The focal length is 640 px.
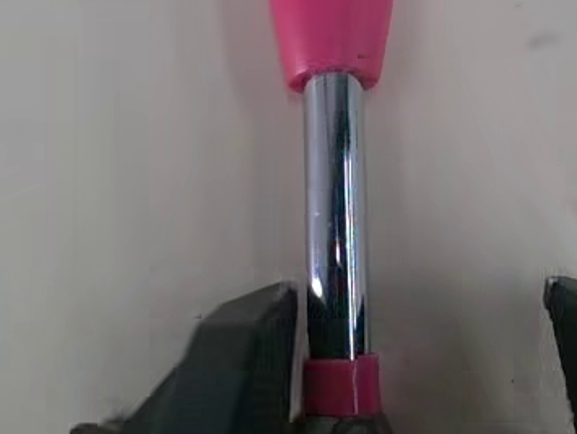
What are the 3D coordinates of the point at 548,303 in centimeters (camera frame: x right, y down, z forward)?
(4.1, 1.4, 9.6)

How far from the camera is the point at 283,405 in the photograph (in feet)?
0.277

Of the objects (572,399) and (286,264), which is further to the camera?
(286,264)

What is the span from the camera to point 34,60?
11.7cm

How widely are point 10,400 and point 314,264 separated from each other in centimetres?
5.3

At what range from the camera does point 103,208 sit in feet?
0.360

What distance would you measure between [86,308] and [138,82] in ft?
0.128

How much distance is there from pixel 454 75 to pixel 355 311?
47mm

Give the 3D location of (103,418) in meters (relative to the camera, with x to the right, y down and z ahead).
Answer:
(-0.029, 0.032, 0.102)

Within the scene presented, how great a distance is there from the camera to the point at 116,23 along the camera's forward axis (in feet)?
0.384

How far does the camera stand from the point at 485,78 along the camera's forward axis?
109 millimetres

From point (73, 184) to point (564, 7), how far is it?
0.090 metres

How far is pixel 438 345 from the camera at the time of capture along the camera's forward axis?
99 millimetres

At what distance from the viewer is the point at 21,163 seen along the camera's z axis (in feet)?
0.370

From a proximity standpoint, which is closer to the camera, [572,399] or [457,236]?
[572,399]

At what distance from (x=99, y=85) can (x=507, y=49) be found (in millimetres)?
71

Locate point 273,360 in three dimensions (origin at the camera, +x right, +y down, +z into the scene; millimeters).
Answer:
(-2, 18, 79)

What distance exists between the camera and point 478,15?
0.366 feet

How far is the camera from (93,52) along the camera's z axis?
116mm
